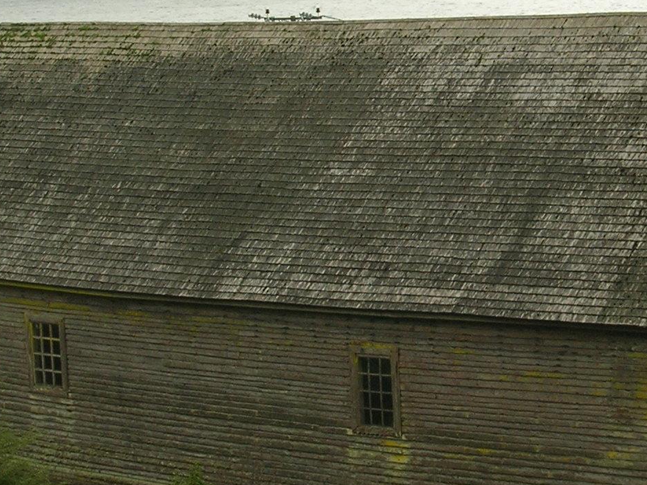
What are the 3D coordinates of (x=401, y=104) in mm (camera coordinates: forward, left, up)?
(25877, -1257, 2230)

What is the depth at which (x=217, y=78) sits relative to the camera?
93.6 feet

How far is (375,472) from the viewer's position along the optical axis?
915 inches

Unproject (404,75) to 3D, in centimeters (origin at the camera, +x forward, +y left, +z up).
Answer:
(2640, -133, 275)

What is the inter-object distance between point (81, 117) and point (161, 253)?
4644 millimetres

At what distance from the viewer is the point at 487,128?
80.6 ft

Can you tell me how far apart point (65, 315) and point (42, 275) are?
741 millimetres

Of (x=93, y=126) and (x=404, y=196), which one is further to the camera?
(x=93, y=126)

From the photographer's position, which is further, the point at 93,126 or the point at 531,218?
the point at 93,126

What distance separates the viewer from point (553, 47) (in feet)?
83.0

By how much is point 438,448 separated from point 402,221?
3.44 meters

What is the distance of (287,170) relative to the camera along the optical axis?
25.9m

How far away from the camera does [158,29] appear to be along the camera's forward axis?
30507 millimetres

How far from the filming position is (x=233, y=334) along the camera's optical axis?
80.5ft

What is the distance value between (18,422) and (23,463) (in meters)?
9.23

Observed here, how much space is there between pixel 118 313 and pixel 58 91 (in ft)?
19.4

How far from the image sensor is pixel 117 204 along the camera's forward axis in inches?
1061

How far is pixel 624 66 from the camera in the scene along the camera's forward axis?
2428 centimetres

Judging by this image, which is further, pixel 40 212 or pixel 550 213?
pixel 40 212

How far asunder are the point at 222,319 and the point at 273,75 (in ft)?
17.3

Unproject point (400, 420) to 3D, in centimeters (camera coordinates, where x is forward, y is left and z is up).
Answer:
(2292, -109, -250)
